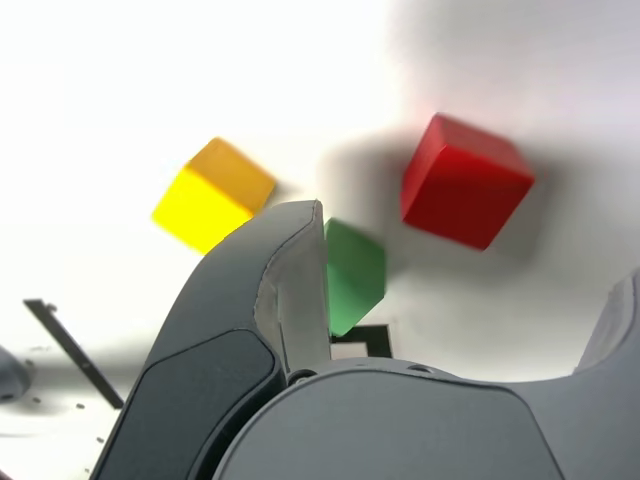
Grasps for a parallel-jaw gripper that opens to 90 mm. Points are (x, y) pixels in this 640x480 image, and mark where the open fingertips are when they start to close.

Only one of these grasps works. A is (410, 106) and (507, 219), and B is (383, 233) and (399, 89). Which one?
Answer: A

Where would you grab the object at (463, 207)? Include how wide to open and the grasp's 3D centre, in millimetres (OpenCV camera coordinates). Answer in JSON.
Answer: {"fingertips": [[393, 216], [533, 120]], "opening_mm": 76, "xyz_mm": [67, -32, 186]}

